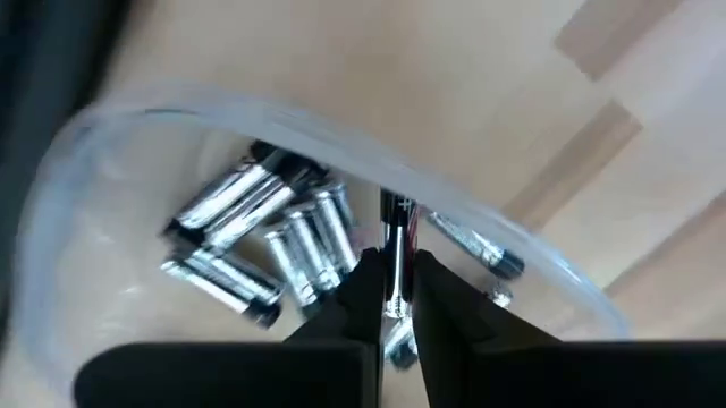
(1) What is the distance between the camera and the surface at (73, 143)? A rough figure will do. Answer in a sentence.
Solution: The depth of the surface at (73, 143) is 11 centimetres.
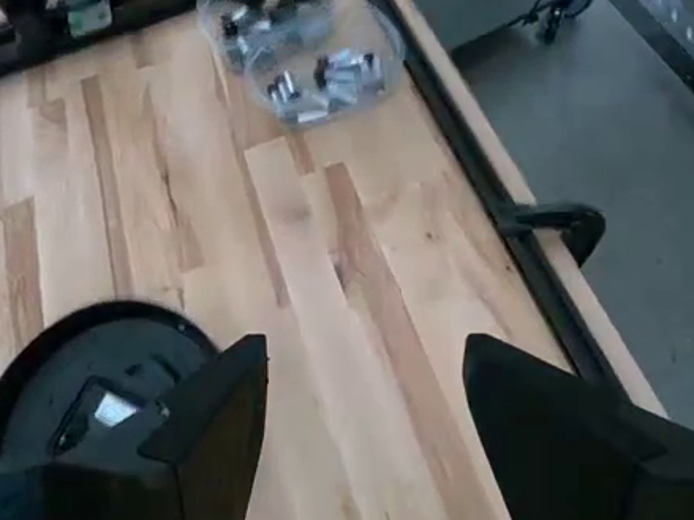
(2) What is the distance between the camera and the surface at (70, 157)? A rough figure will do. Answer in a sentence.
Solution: The depth of the surface at (70, 157) is 52 centimetres.
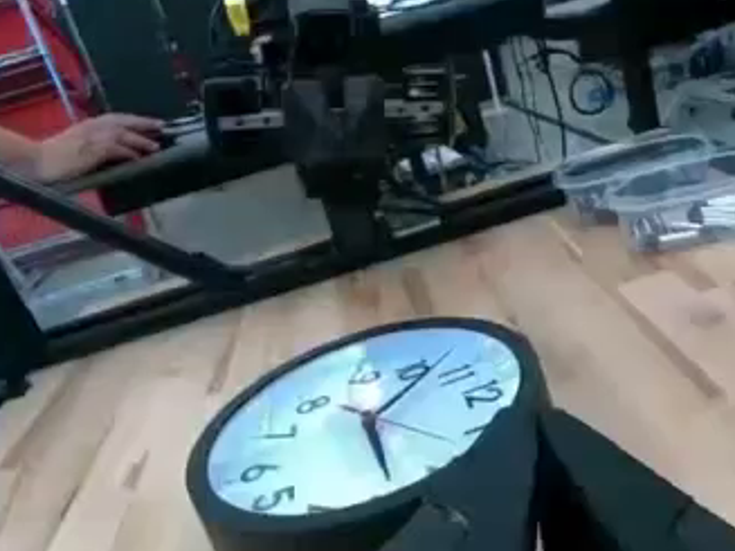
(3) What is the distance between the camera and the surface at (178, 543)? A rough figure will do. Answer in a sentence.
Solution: The depth of the surface at (178, 543) is 39 centimetres.
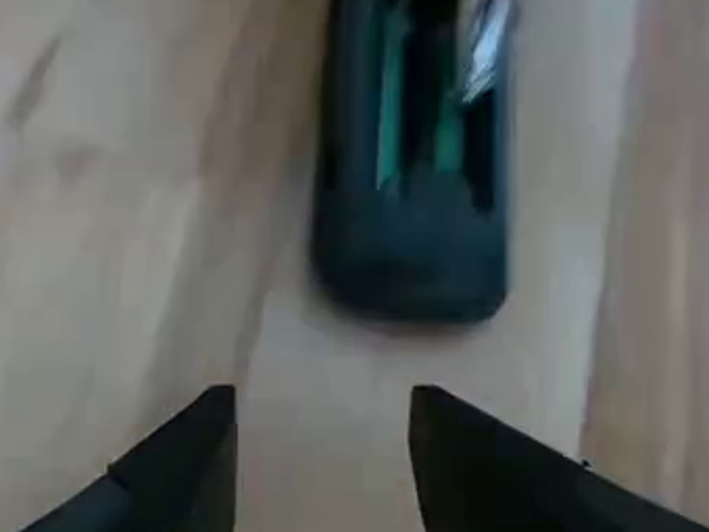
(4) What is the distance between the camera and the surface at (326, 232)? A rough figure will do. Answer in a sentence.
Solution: The depth of the surface at (326, 232) is 13 centimetres.
